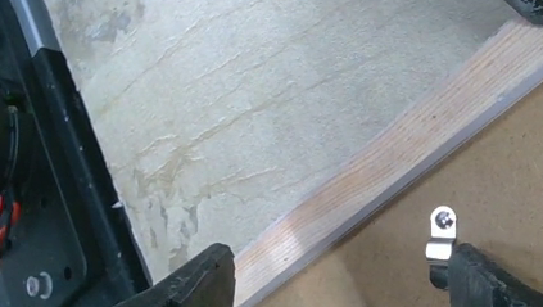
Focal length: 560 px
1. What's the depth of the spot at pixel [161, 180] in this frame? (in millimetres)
Estimated at 249 millimetres.
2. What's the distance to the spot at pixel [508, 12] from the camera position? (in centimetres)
It's roughly 15.4 centimetres from the lens.
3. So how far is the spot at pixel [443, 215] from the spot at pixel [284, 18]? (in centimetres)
9.9 centimetres
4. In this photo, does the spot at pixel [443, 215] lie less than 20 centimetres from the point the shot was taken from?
yes
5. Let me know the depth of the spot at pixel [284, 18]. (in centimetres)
Roughly 21.0 centimetres.
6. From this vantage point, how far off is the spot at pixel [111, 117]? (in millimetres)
Its depth is about 278 millimetres.
